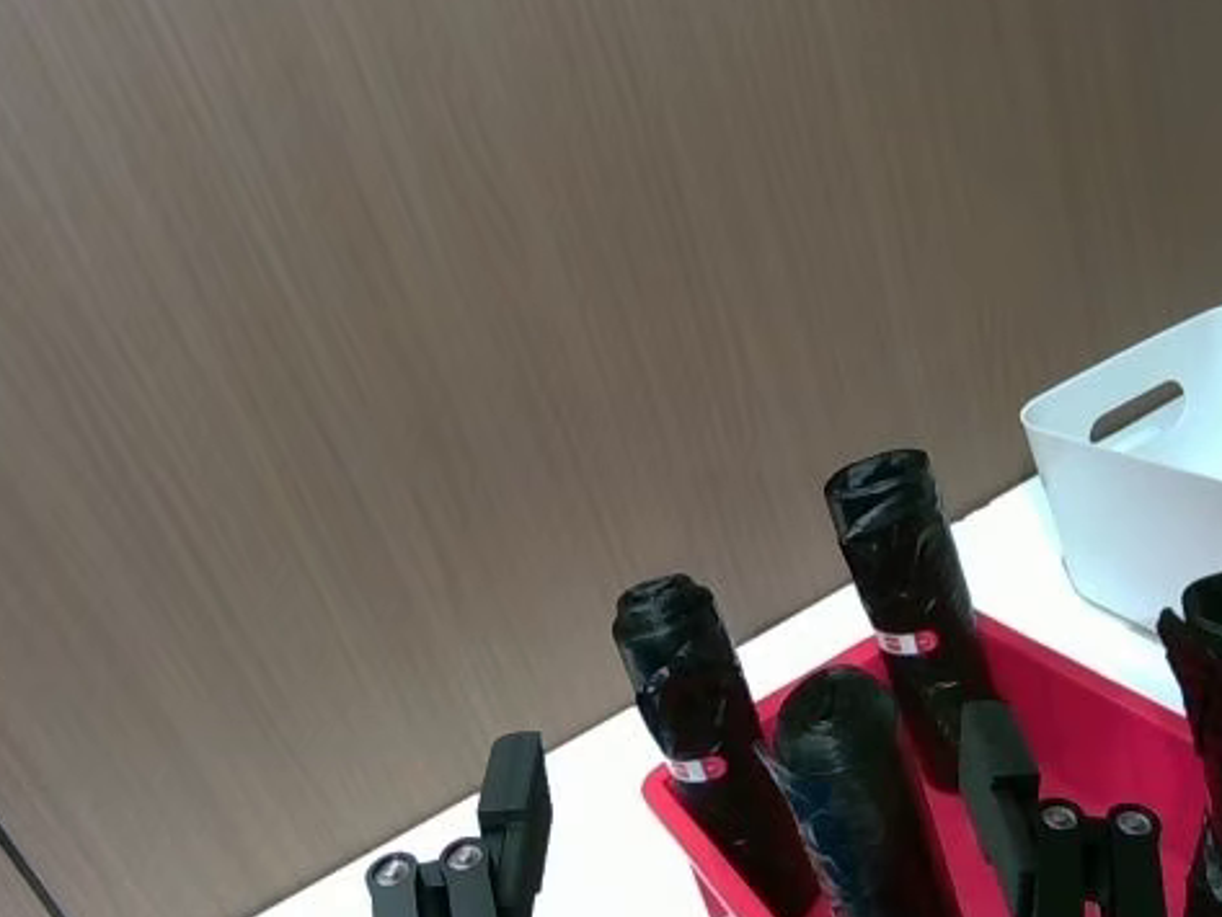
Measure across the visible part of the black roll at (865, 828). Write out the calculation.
Real size ≈ 3.6 cm
Endpoints: (807, 846), (923, 811)
Size in the image = √((923 - 807)² + (846 - 811)²) = 121 px
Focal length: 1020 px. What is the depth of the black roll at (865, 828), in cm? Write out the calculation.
Distance = focal length · real size / size in the image = 1020 · 3.6 / 121 = 30.3 cm
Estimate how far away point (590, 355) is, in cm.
56.7
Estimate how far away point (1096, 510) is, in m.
0.520
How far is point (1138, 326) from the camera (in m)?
0.752
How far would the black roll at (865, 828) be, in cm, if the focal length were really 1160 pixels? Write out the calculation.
Distance = focal length · real size / size in the image = 1160 · 3.6 / 121 = 34.5 cm
